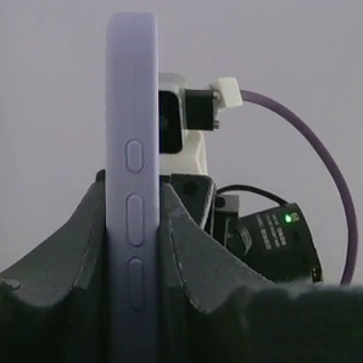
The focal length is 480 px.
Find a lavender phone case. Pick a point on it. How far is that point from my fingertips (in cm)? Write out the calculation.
Where the fingertips would meet: pixel (133, 191), depth ≈ 14.9 cm
Lavender phone case: pixel (133, 105), depth ≈ 9.7 cm
Ahead = object depth - fingertip depth = 9.7 - 14.9 = -5.2 cm
Right of the fingertips ≈ 0.1 cm
Down from the fingertips ≈ -2.3 cm
Total distance = √(ahead² + right² + down²) = √((-5.2)² + 0.1² + (-2.3)²) = 5.7 cm
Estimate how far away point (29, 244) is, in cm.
80.3
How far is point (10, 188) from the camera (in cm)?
80.3
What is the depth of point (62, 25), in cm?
81.6
